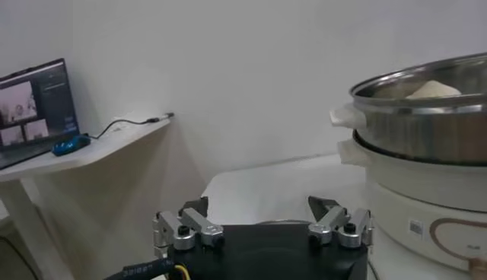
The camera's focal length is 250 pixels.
[request] I'd like the distance from the camera to the spot at pixel column 17, row 51.
[reply] ~0.808 m
[request] What distance separates the spot at pixel column 209, row 64 from the steamer seen at column 426, row 122?
[reply] ~0.570 m
[request] how far between the spot at pixel column 455, row 152 and the spot at pixel column 104, row 117
[reply] ~0.891 m
[request] Which is closer: the steamer seen at column 426, row 122, the spot at pixel column 403, row 209?
[reply] the steamer seen at column 426, row 122
